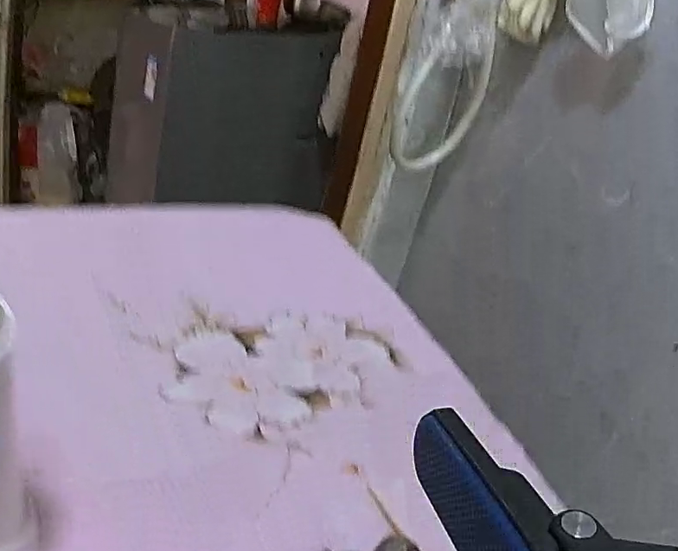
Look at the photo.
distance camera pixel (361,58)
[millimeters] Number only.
1017
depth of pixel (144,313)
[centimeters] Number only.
36.7
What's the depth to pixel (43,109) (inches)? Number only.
58.8
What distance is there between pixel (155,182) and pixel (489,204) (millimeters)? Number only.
757
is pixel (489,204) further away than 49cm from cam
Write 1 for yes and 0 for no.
1
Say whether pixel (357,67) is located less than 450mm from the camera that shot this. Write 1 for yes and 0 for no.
0
